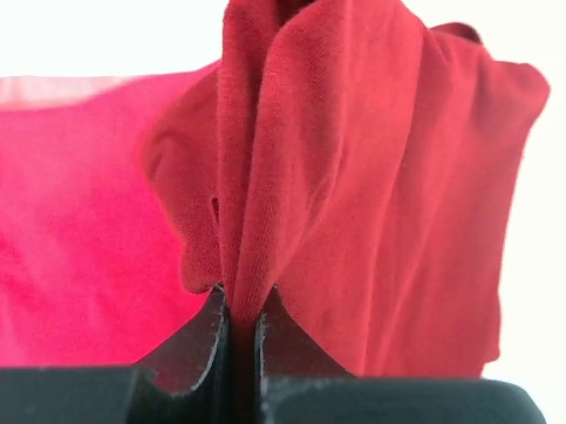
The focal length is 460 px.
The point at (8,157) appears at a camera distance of 28.3 cm.
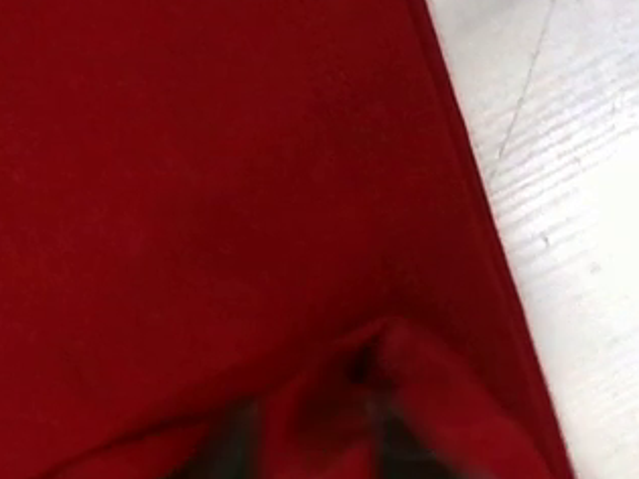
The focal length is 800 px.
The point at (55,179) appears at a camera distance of 19.5 cm.
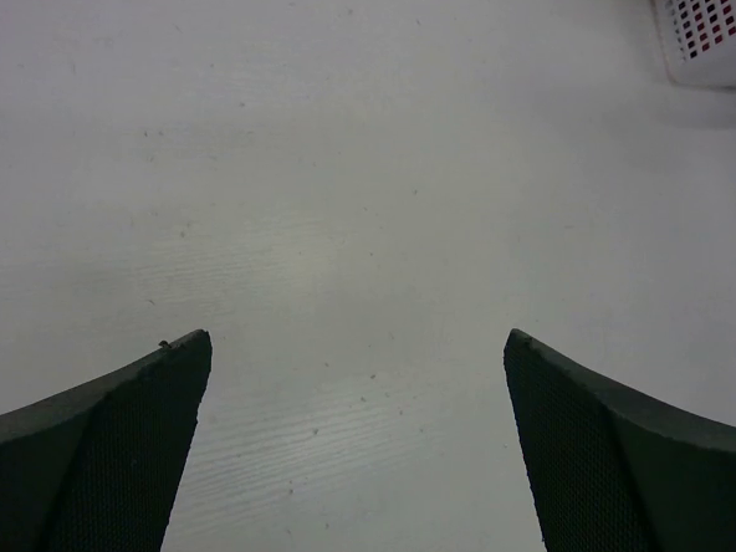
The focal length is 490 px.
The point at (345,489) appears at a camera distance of 29.0 cm.
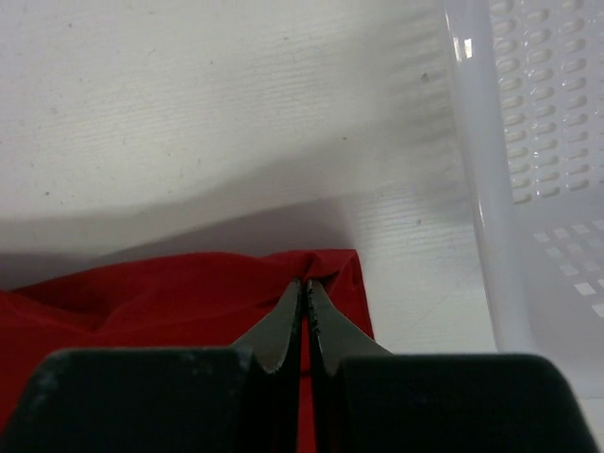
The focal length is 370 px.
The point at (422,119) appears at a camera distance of 21.3 cm.
